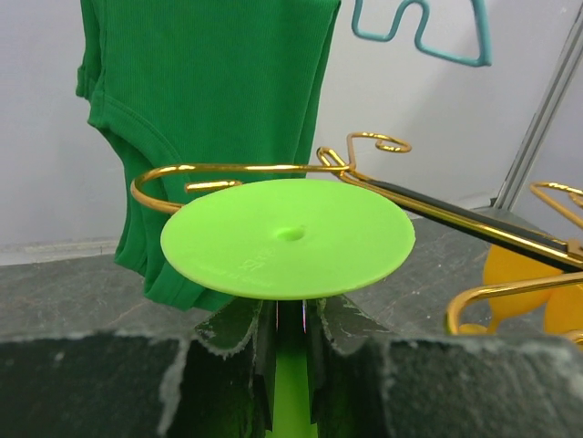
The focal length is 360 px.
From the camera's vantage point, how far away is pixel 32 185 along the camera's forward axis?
1.634 ft

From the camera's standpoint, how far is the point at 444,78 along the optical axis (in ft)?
2.19

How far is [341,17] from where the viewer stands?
1.744ft

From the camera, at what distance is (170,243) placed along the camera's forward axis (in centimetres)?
10.2

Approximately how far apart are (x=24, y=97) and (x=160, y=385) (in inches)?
21.89

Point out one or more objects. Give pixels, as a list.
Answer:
- lime-green plastic wine glass [287, 239]

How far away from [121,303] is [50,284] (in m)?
0.11

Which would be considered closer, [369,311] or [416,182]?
[369,311]

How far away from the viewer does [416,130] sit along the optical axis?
0.70 m

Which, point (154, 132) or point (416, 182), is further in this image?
point (416, 182)

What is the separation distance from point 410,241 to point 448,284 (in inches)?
22.09

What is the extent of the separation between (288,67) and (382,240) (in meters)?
0.19

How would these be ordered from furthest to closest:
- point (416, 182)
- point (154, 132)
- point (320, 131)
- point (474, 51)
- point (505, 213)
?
point (505, 213), point (416, 182), point (474, 51), point (320, 131), point (154, 132)

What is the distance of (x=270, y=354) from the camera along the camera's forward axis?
8.3 centimetres

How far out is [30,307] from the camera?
0.45 m

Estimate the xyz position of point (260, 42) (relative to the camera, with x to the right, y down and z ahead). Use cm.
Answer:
(-2.5, -12.2, 24.5)

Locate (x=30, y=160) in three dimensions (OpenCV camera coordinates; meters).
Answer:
(-0.366, -0.080, 0.481)

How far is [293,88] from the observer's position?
0.26 meters
